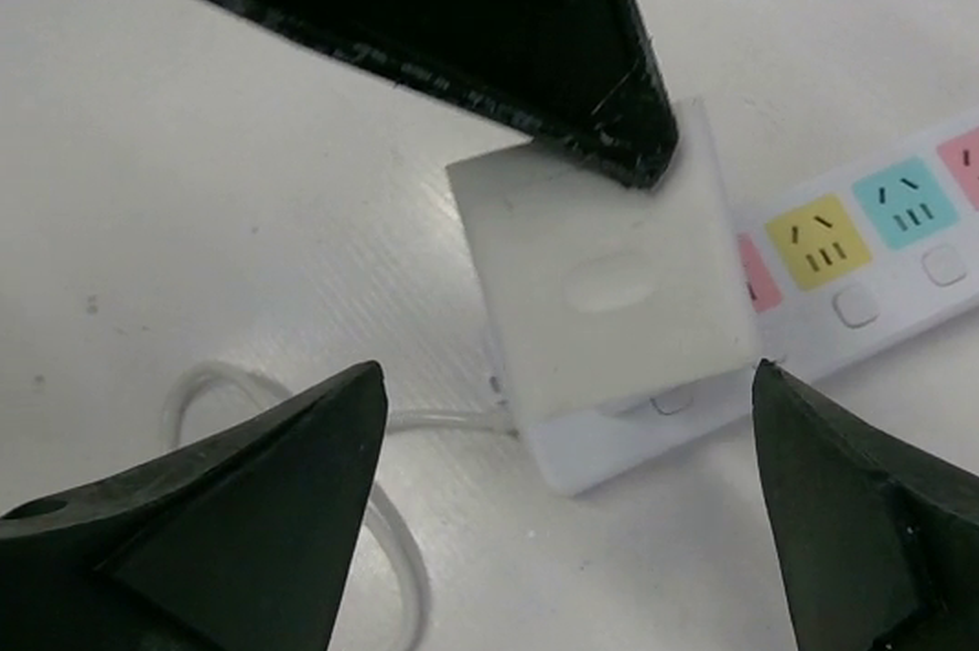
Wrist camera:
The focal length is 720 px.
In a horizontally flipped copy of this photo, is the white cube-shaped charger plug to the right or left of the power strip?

right

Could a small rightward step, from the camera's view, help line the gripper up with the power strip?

yes

